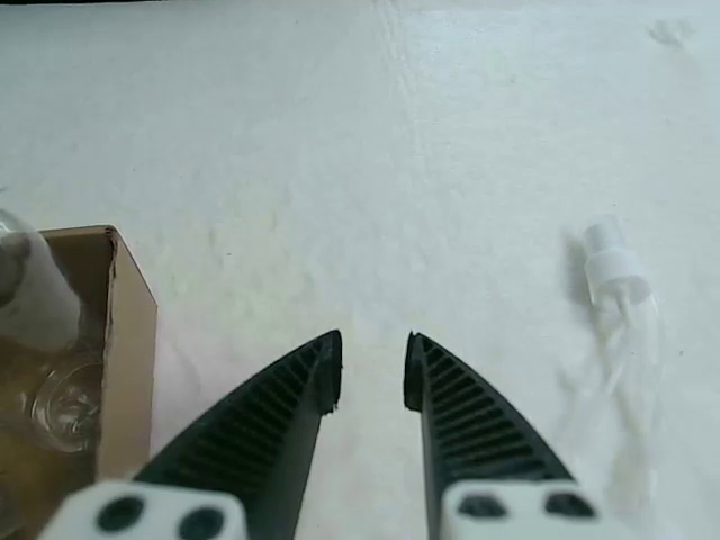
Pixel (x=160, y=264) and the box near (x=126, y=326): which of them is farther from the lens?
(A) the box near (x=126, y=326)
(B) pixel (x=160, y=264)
B
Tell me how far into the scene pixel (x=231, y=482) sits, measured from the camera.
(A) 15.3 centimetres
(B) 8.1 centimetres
B
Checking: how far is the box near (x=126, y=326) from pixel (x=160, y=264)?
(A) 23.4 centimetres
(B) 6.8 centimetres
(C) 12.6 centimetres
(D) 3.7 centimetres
B
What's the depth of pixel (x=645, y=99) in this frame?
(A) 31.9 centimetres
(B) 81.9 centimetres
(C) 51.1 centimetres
A
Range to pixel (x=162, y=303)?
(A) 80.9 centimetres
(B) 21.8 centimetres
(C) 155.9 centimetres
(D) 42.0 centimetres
B
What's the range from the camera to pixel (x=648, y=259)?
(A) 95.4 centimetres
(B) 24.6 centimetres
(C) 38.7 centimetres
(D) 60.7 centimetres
B
